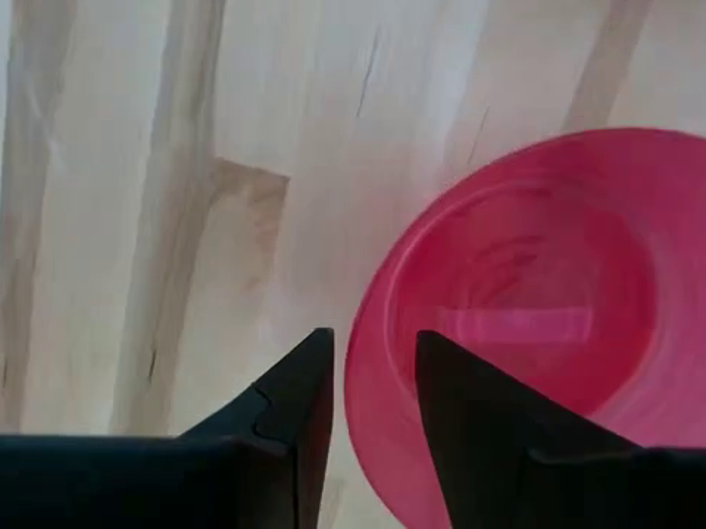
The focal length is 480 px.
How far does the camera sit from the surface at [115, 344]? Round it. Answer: 16 centimetres
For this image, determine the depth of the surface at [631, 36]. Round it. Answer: 14 centimetres
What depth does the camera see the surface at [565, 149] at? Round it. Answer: 15 centimetres
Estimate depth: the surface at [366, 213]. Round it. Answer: 15 centimetres
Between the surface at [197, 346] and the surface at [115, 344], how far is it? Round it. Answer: 3 centimetres
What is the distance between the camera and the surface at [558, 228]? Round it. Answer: 15 centimetres
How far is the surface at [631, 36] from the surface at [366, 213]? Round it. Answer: 9 centimetres
